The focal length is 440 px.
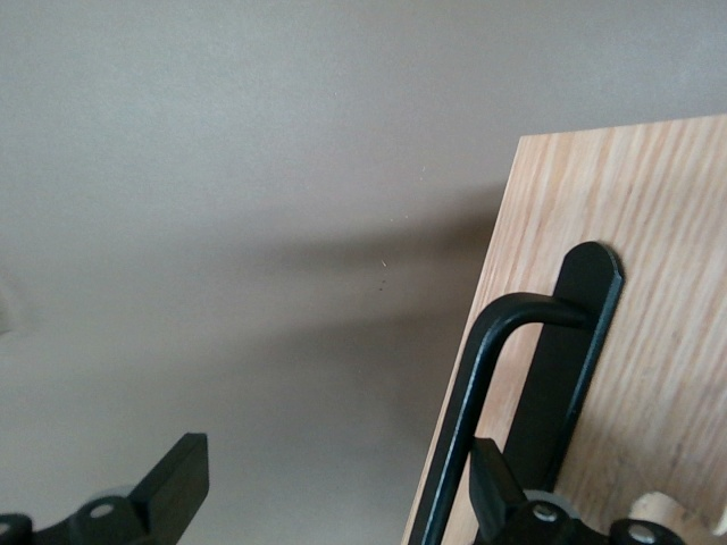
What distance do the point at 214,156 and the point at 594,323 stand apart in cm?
30.2

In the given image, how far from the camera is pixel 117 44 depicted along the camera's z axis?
1.045ft

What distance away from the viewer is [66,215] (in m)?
0.34

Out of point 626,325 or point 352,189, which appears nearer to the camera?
point 626,325

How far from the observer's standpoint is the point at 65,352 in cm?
37.0

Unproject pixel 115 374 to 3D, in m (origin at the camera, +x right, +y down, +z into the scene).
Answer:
(-0.219, 0.083, 0.381)

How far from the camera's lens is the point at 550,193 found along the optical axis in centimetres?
19.2

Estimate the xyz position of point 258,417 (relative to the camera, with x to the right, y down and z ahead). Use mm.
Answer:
(-101, 130, 411)

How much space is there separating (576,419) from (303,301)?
27.0 centimetres

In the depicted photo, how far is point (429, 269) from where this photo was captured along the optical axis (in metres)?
0.40

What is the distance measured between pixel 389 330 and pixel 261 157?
0.19 m

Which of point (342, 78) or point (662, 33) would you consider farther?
point (662, 33)

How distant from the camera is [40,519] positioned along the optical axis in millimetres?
405

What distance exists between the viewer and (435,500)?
0.481 feet

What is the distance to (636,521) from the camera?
0.10 m

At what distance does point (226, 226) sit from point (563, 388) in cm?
29.0

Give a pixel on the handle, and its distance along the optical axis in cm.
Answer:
(465, 421), 14.2 cm

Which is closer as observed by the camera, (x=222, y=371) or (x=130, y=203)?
(x=130, y=203)
